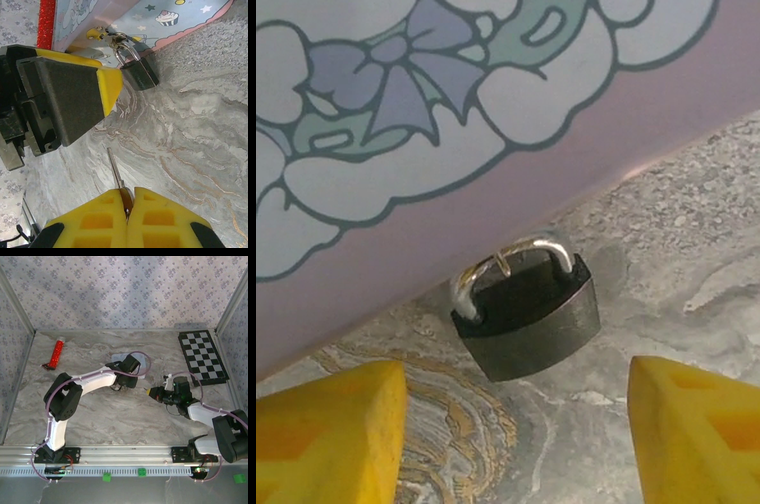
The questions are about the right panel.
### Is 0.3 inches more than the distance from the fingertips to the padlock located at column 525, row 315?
no

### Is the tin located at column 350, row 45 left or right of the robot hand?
left

